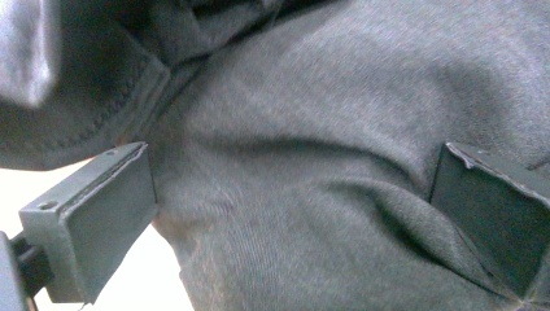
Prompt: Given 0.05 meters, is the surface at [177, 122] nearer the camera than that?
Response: no

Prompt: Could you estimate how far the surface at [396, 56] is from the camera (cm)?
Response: 9.6

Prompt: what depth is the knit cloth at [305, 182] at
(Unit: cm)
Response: 9.2

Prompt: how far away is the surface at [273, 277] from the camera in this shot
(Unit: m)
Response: 0.081

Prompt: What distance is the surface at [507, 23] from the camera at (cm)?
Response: 10.0

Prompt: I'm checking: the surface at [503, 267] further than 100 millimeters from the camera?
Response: no

